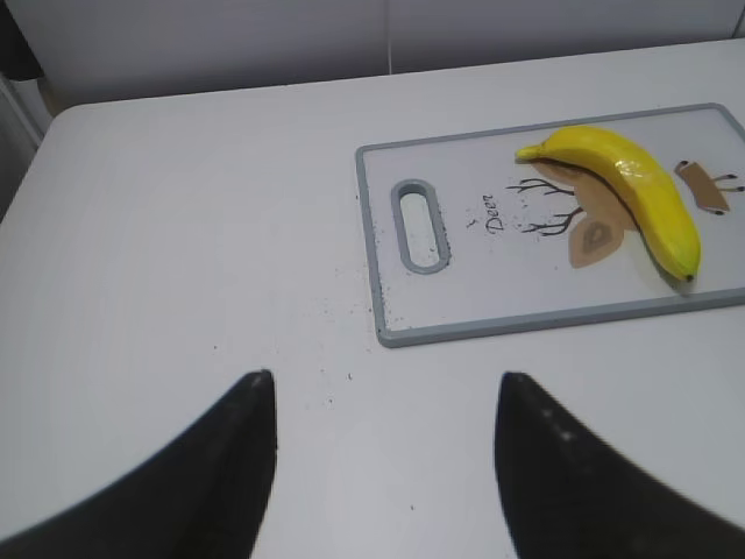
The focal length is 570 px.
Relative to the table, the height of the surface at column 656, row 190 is 0.03 m.
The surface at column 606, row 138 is 0.04 m above the table.
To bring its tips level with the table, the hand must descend 0.25 m.
